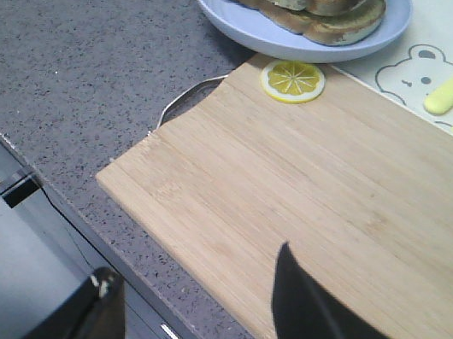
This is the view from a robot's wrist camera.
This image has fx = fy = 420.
Query: With pixel x growing to the right, is the bread at (348, 27)'s x-coordinate smaller or larger than the gripper's in the camera image? Format: JSON
Result: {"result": "larger"}
Query: After a horizontal flip of this frame, like a selfie preview, where would the bread at (348, 27) appear: left or right? Format: JSON
Result: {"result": "left"}
